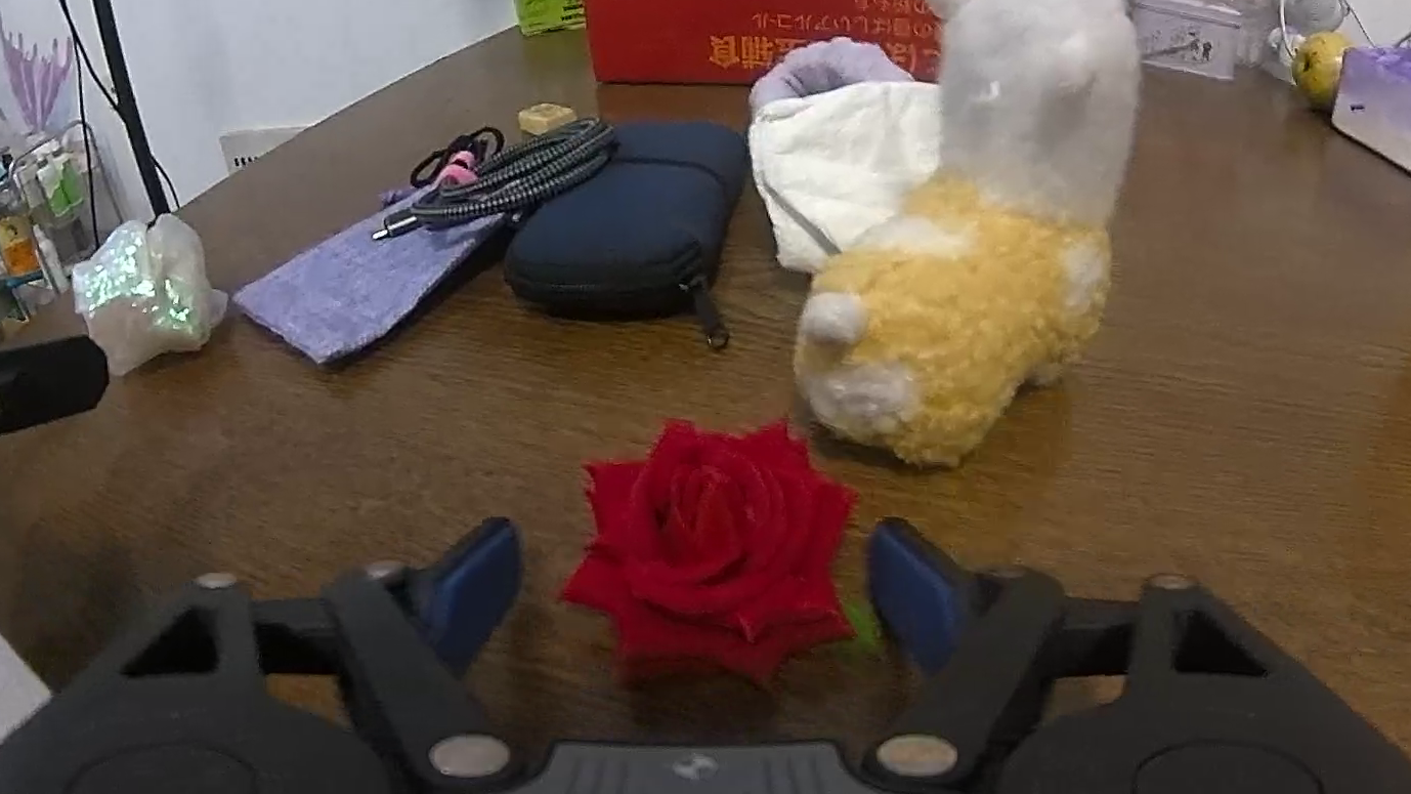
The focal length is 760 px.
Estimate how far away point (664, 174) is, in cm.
27.4
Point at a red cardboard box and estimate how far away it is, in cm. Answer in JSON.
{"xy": [697, 13], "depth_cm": 44.1}
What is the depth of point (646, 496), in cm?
14.2
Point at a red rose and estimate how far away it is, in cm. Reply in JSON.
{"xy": [709, 559], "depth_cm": 13.3}
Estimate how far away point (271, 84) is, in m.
1.04
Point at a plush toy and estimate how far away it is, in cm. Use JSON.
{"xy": [965, 300], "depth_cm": 16.0}
